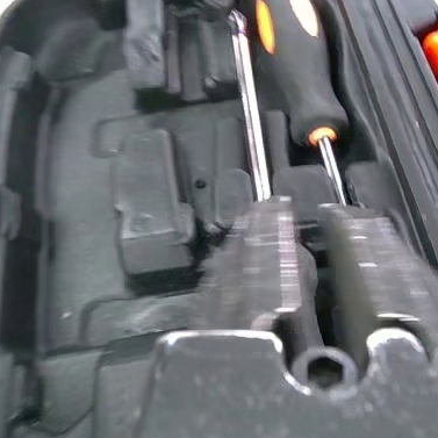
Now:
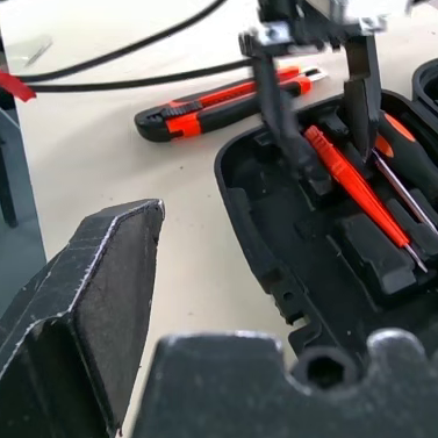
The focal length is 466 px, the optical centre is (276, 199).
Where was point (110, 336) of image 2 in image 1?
on the gripper
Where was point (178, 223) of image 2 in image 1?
out of view
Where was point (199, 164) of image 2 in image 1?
hidden
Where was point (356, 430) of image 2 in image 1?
on the gripper
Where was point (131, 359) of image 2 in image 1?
on the gripper
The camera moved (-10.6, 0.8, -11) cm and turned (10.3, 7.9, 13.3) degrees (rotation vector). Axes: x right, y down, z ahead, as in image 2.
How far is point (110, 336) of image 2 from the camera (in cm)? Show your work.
Same point in image 1: it moves with the camera, so can't triangulate
Depth by eye ≈ 6.9 cm
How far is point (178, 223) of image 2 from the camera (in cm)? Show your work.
Same point in image 1: out of view, so can't triangulate
Depth by eye ≈ 29.5 cm
